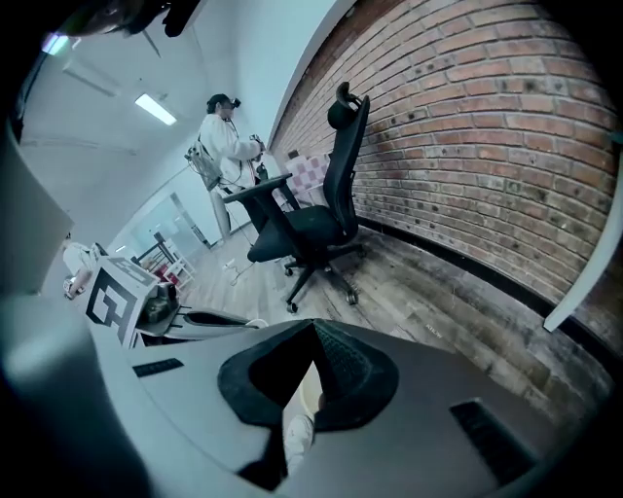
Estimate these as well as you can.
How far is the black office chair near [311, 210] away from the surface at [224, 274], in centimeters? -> 161.3cm
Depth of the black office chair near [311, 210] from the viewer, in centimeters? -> 98.4cm
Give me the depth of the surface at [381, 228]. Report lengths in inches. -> 46.4in
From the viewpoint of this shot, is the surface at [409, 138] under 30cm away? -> no
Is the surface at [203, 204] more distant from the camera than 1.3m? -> yes
